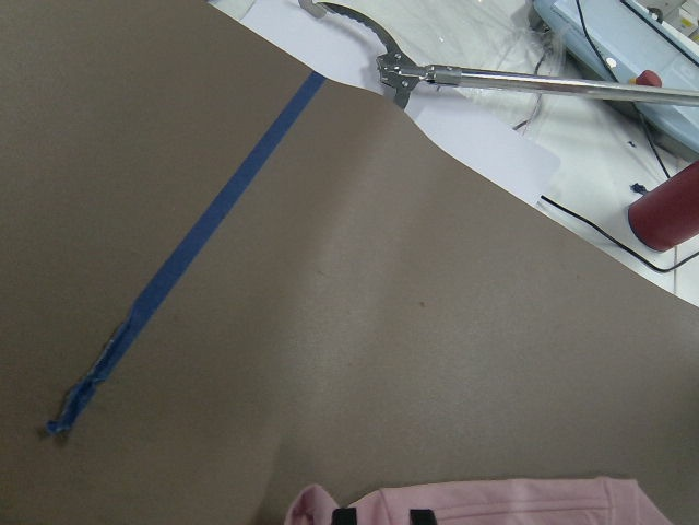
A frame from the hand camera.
Query: Let me know the depth of pixel (465, 271). No need to be exact.
Result: 31 centimeters
Query: Depth-wise, pixel (536, 272) or pixel (175, 160): which comes first?
Result: Pixel (175, 160)
Query: Which object has the greater depth, pixel (62, 430) or pixel (327, 177)?
Result: Pixel (327, 177)
Query: What's the as-the-crow-flies distance from pixel (120, 506) to pixel (175, 160)? No need to be exact.
Result: 17 centimeters
Query: Has pixel (120, 506) got more than 26 centimeters of space between it and the camera? True or false?
Result: False
